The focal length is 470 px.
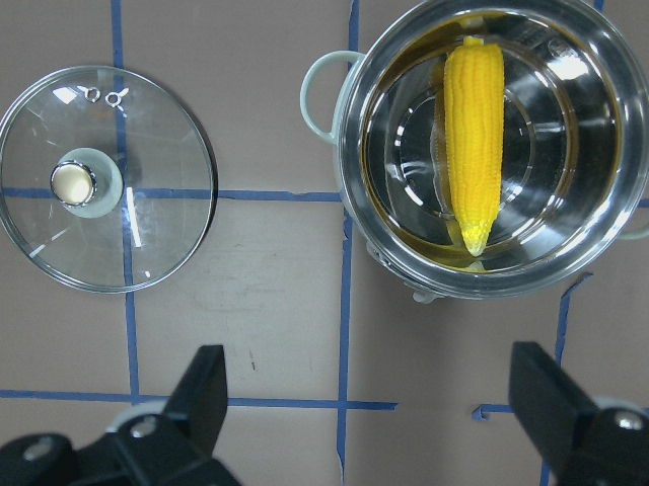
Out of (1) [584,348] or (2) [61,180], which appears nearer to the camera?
(2) [61,180]

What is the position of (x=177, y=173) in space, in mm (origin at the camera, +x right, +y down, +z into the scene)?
(-164, -72, 502)

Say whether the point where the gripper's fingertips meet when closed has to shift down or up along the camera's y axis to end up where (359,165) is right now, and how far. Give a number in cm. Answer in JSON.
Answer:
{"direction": "up", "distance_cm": 9.8}

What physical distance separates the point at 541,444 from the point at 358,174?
0.274 meters

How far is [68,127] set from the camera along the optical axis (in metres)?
0.496

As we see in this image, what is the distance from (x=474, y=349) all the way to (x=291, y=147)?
30.0cm

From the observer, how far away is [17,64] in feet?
1.593

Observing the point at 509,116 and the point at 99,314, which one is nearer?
the point at 509,116

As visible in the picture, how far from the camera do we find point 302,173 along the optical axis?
499 mm

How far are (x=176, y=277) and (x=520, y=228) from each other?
0.361 m

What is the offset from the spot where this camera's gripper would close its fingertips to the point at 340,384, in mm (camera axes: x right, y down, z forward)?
(-3, 124, 381)

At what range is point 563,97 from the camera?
0.406 m

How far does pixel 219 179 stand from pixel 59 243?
0.192 m

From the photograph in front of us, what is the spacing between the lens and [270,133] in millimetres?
493

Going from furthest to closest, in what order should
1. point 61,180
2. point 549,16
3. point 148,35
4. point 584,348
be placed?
1. point 584,348
2. point 148,35
3. point 61,180
4. point 549,16

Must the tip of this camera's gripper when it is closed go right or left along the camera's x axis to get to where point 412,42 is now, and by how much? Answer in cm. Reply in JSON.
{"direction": "right", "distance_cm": 4.9}

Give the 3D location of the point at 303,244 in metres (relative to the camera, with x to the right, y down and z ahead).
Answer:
(-0.032, 0.003, 0.513)

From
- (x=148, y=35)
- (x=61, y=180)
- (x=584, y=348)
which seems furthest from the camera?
(x=584, y=348)

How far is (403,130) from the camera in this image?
0.461 metres

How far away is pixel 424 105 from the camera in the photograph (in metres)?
0.456

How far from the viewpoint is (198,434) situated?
0.115 meters

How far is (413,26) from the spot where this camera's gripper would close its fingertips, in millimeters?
284

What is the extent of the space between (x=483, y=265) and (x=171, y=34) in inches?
14.87

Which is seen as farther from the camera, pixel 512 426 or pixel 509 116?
pixel 512 426

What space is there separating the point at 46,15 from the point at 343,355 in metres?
0.471

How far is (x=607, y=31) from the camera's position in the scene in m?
0.342

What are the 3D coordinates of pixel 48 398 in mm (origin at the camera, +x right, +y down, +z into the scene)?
(-331, 183, 550)
